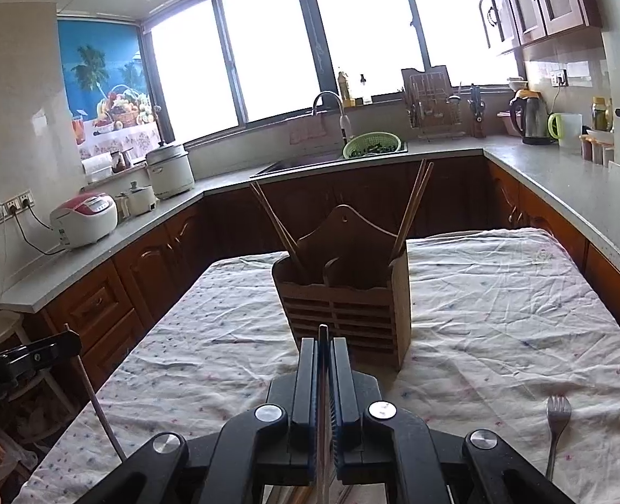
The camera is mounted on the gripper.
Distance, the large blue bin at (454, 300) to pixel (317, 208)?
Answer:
There isn't a large blue bin in this view.
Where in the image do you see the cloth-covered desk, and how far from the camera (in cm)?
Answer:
(501, 301), 43cm
